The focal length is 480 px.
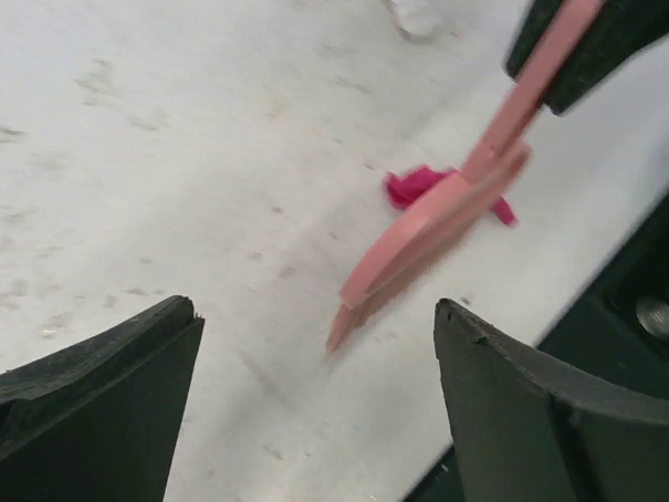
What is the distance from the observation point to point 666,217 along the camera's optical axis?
1.278 feet

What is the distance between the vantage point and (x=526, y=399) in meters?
0.078

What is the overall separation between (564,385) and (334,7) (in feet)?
1.265

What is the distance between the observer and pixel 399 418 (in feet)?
1.026

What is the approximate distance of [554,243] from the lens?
36.9 cm

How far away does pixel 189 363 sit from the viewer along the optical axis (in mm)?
141

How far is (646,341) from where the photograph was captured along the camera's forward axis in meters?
0.358

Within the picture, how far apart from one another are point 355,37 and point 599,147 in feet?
0.734

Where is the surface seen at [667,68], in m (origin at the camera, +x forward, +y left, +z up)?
(0.441, -0.307, 0.169)

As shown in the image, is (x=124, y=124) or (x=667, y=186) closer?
(x=124, y=124)

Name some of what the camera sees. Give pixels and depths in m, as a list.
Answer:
- brush (438, 219): 0.194 m

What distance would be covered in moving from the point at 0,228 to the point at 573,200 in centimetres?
41.3

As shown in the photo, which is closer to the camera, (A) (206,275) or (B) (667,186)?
(A) (206,275)

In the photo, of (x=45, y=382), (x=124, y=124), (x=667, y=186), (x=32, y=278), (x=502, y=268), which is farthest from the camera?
(x=667, y=186)

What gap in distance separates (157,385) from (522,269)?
305mm

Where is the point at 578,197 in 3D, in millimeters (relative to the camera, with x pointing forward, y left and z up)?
(384, -196, 43)

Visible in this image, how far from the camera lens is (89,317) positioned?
11.62 inches

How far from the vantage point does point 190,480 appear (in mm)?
281
